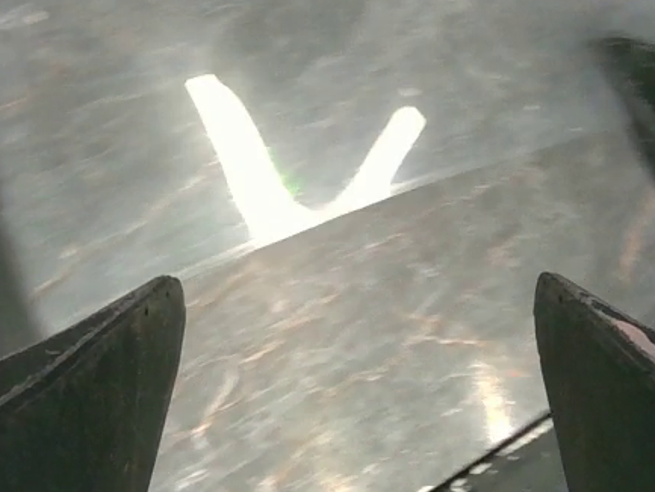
The scene depth at pixel x=448, y=311 is 359 mm.
A straight line from pixel x=495, y=370 to pixel x=448, y=311 would be 56 mm long.
From the lens, pixel x=230, y=435 is about 319 mm away.
In this image, the depth of pixel x=495, y=370 is roughly 385 mm.
